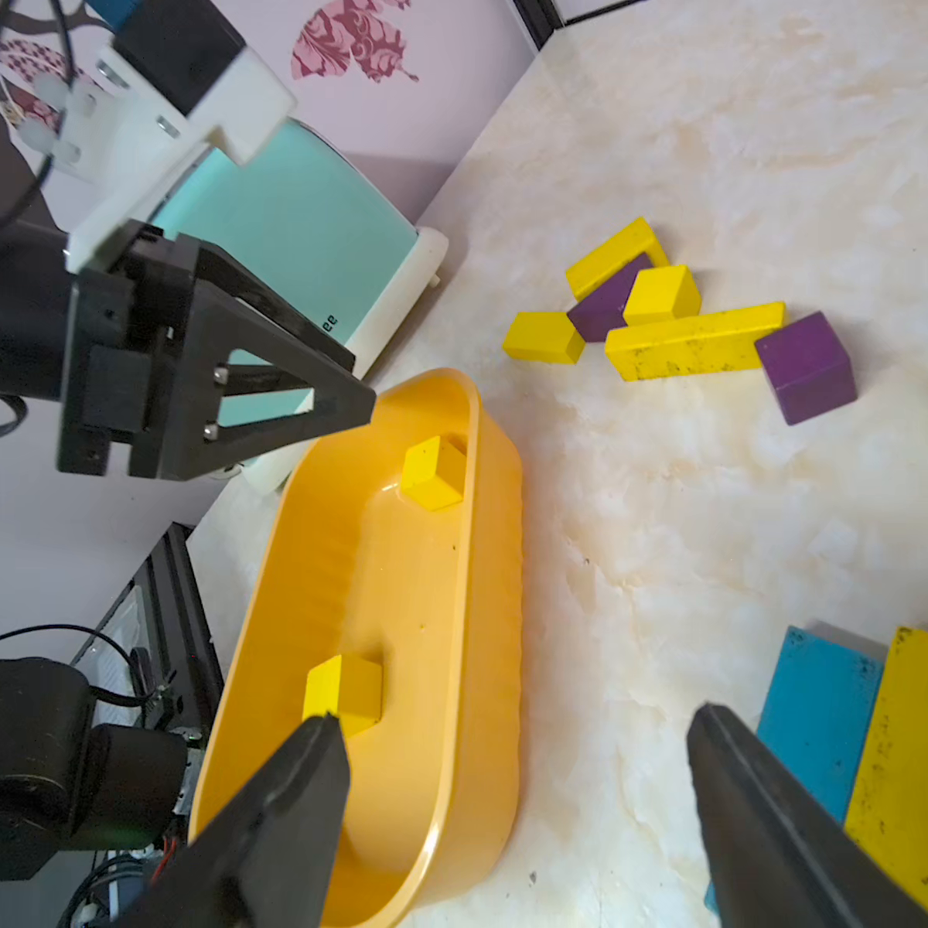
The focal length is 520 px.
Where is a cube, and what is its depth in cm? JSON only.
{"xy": [806, 362], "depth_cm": 21.8}
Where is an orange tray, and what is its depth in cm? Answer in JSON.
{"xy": [388, 581], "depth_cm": 33.8}
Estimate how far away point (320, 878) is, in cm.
8.2
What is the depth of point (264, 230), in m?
0.40
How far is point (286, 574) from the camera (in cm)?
32.3
